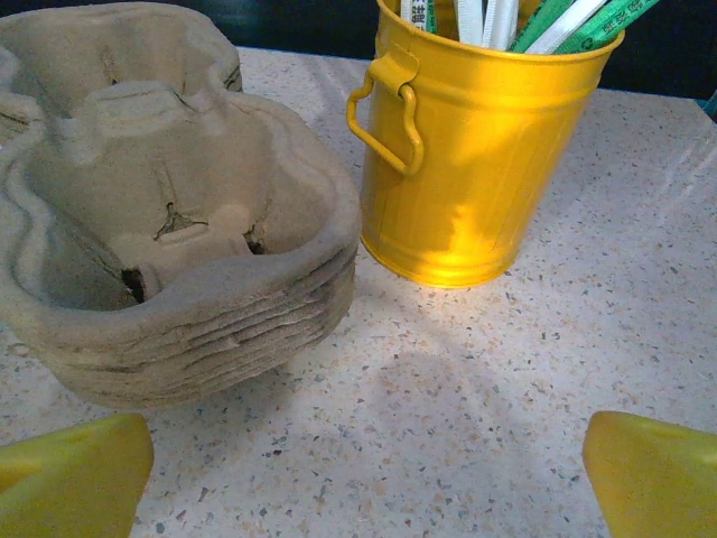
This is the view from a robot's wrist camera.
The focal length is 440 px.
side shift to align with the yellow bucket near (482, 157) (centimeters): 4.4 right
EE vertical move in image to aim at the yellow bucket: up
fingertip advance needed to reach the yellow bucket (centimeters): 9.7
